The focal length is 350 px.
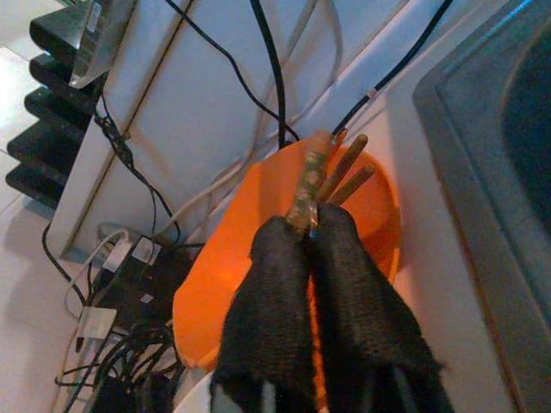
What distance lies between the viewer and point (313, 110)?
0.371 meters

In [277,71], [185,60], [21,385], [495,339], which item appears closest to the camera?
[495,339]

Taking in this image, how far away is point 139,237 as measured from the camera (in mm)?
511

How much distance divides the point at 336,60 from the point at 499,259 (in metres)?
0.256

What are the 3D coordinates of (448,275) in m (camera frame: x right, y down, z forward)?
(0.079, 0.032, 0.161)

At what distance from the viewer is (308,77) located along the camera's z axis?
352 millimetres

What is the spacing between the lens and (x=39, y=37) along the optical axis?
0.403m

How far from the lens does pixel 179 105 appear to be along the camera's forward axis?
38.2cm

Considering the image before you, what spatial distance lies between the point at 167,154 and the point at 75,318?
36.6 cm

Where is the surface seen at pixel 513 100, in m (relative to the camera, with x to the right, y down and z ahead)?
(0.133, -0.060, 0.194)

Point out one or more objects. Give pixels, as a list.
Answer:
- orange bowl (257, 224)

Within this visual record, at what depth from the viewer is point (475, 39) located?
0.799 ft

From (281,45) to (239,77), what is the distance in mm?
48

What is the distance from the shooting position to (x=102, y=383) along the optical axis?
14.15 inches

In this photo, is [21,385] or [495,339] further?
[21,385]

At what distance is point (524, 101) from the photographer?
0.194 metres

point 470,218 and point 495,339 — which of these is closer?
point 495,339

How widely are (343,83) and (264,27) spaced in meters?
0.116
